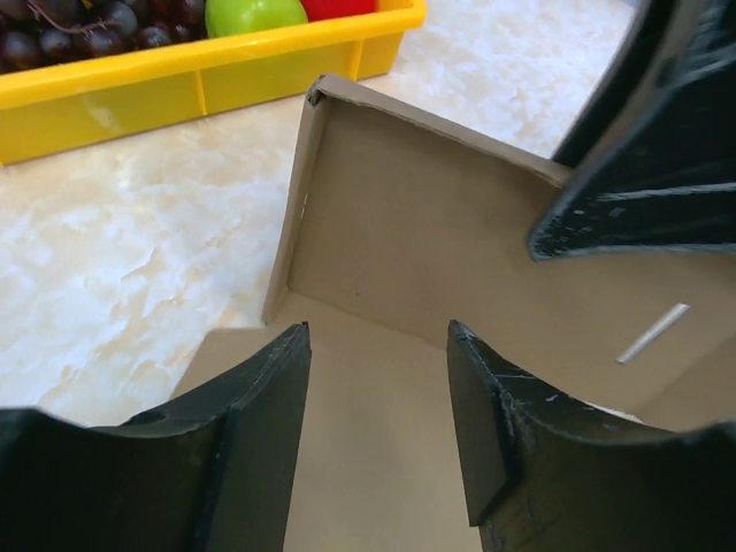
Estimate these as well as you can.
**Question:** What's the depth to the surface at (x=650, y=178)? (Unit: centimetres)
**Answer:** 14.8 centimetres.

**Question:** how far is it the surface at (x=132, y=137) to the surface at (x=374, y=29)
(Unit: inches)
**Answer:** 7.4 inches.

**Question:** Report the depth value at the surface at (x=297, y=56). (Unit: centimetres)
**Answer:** 31.8 centimetres.

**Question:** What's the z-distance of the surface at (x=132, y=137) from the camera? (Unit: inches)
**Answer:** 12.0 inches.

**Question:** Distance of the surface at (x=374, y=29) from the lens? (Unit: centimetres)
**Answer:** 32.6 centimetres.

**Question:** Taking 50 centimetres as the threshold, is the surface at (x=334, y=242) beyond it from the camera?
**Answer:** No.

